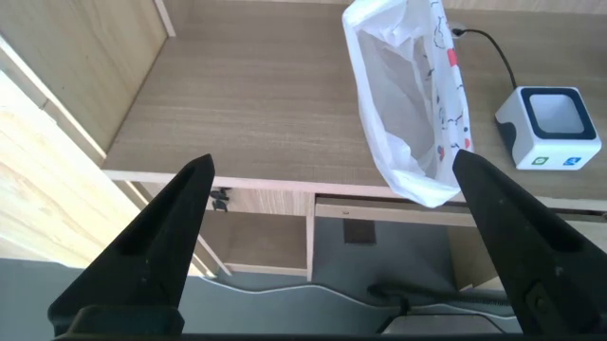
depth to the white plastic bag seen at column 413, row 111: 511 millimeters
